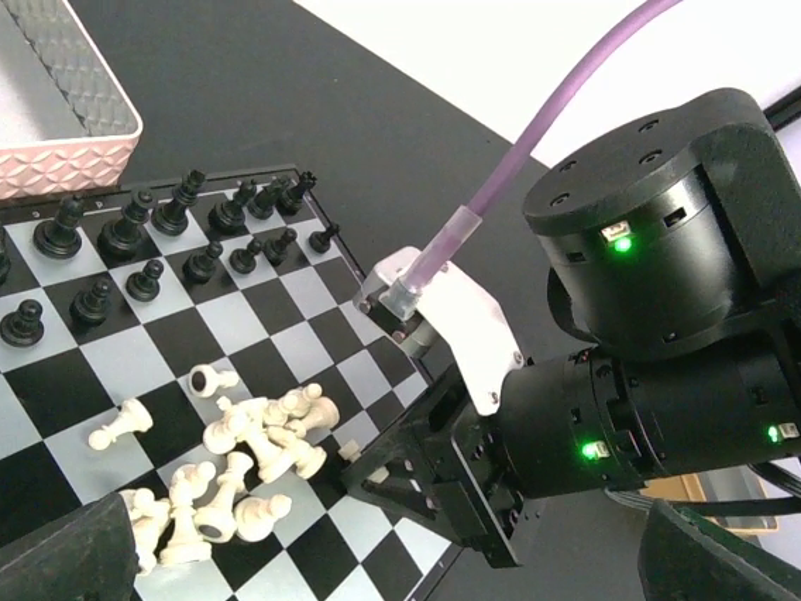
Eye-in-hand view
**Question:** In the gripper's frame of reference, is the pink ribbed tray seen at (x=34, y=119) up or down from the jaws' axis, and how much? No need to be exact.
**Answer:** The gripper's vertical error to the pink ribbed tray seen at (x=34, y=119), expressed in its own frame, is 0.05 meters up.

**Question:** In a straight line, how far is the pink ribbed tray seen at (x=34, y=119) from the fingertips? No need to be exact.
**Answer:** About 0.31 meters straight-line.

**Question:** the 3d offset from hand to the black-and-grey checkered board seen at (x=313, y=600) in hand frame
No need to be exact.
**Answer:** I'd say 0.04 meters to the left, 0.15 meters down and 0.11 meters forward.

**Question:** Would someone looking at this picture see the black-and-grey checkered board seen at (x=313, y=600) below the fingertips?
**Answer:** Yes.

